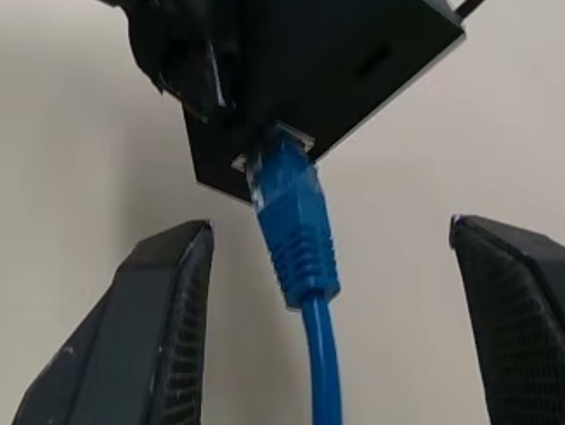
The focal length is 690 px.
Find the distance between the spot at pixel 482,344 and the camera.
The depth is 3.7 in.
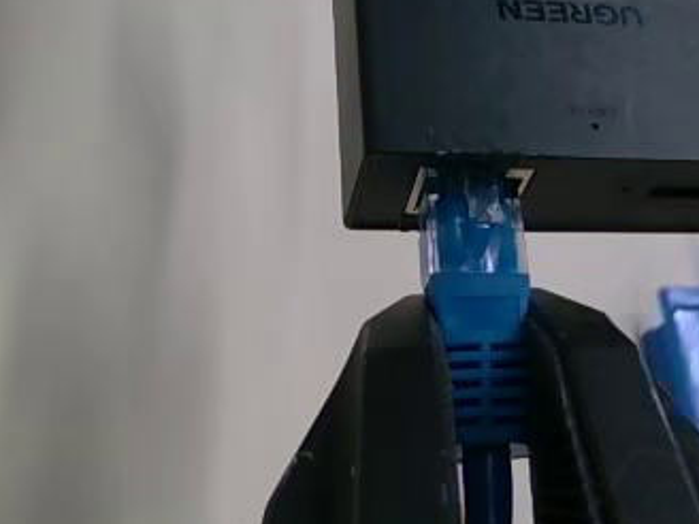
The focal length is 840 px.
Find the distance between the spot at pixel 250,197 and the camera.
The depth is 10.2 in.
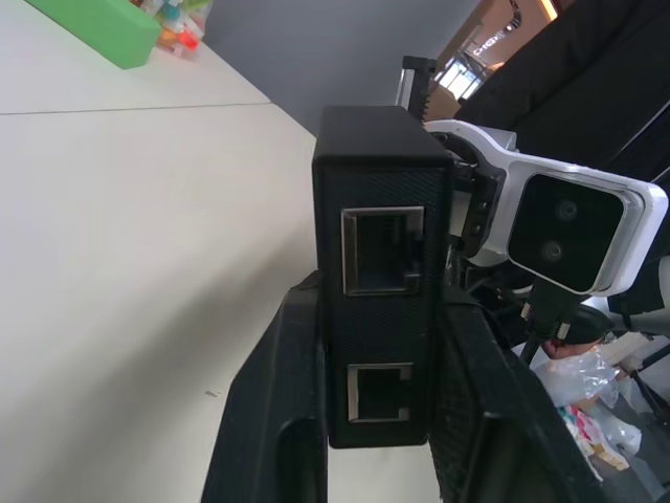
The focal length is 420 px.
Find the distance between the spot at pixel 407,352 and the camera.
The depth is 3.1 in.
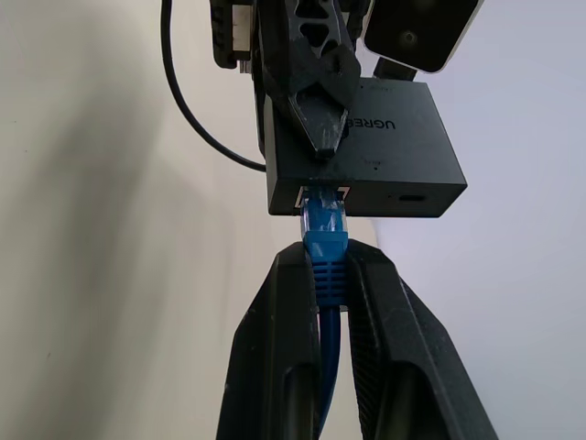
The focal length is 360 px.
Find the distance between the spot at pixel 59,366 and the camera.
The depth is 6.1 in.
